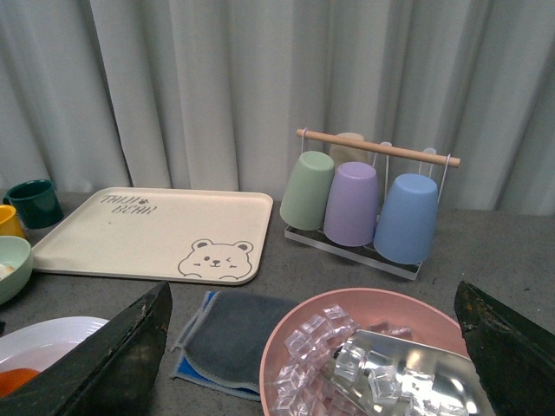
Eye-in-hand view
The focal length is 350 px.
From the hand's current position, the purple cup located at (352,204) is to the right.
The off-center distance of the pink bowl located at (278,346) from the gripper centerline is 0.008 m left.
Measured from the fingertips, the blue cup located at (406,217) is 0.371 m away.
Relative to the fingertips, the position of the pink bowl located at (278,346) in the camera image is lower.
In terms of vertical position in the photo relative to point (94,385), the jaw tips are further up.
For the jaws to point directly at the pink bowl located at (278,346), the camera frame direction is down.
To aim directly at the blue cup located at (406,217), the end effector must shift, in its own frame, down.
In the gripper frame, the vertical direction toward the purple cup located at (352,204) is down.
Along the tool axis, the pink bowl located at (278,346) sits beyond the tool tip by 0.138 m.
